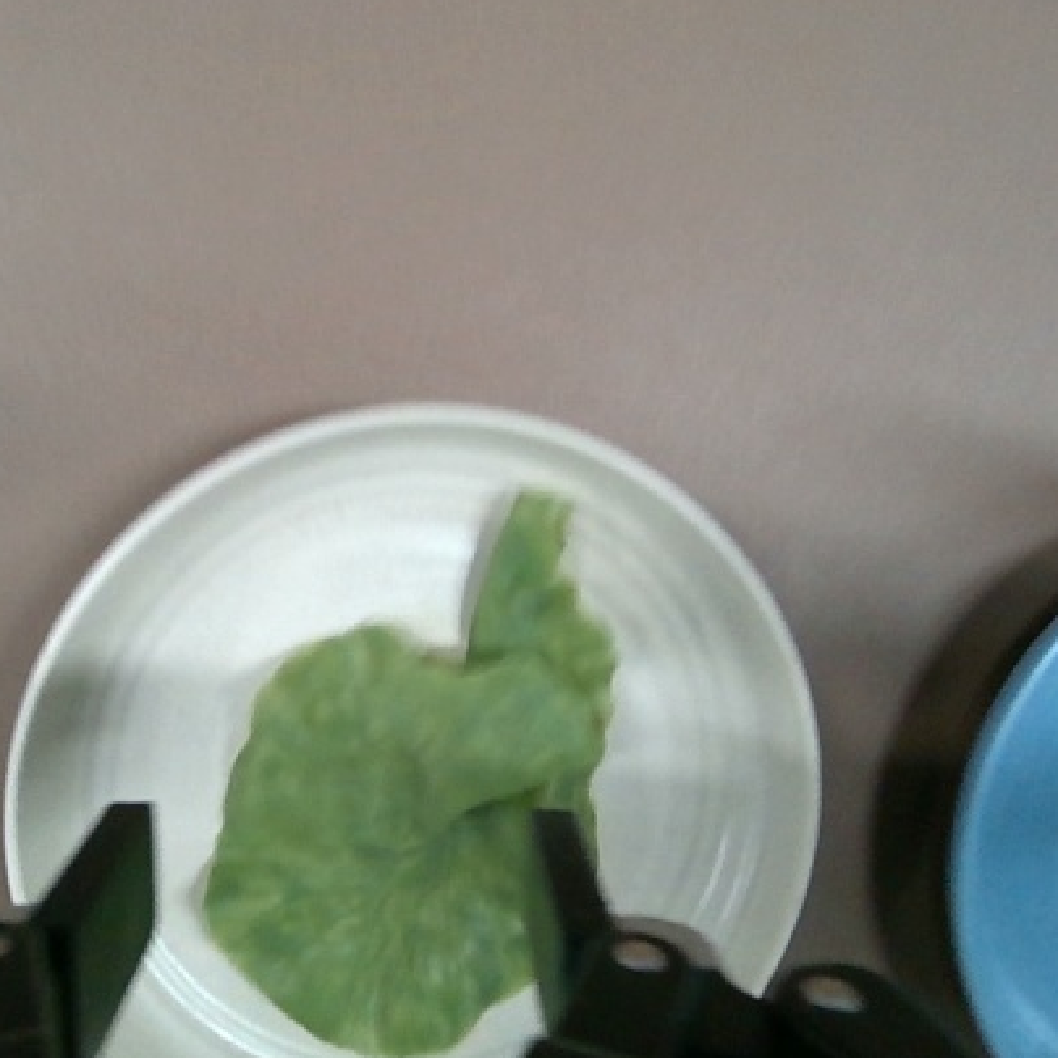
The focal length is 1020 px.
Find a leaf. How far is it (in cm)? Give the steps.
Location: (396, 834)
Edge pixels: (253, 724), (594, 809)
Size in pixels = sqrt((594 - 253)^2 + (809 - 724)^2) = 351 px
True size ≈ 8.9 cm
Depth = focal length * true size / size in pixels = 1020 * 8.9 / 351 = 25.9 cm
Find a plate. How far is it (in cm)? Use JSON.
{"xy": [161, 621], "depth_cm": 24.5}
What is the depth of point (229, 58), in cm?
24.9
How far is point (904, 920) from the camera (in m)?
0.287
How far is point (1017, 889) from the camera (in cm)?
27.6
